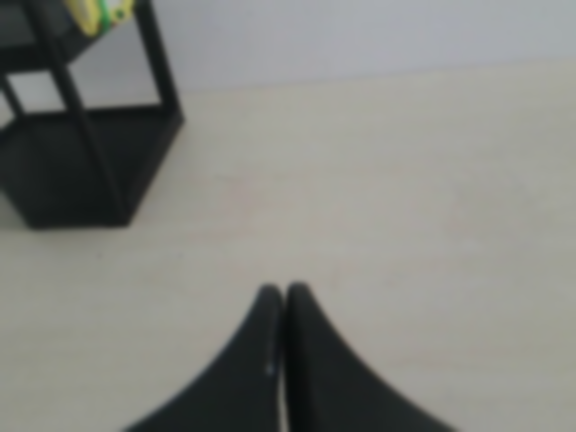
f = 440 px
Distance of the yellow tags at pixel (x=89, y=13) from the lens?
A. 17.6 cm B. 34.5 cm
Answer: B. 34.5 cm
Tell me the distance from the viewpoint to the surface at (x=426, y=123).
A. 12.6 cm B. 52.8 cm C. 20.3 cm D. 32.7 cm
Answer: B. 52.8 cm
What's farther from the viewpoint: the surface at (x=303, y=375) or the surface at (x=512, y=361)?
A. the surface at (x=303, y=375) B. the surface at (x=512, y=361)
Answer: B. the surface at (x=512, y=361)
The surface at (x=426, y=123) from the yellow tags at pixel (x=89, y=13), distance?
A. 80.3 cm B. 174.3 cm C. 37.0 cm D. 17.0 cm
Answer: C. 37.0 cm
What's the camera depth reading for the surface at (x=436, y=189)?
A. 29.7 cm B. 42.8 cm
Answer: B. 42.8 cm
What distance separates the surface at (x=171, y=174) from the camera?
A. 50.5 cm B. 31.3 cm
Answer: A. 50.5 cm
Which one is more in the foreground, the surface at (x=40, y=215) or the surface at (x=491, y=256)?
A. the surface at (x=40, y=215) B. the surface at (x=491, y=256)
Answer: B. the surface at (x=491, y=256)
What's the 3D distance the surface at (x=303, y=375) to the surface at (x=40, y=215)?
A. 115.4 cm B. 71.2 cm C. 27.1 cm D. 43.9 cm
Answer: D. 43.9 cm
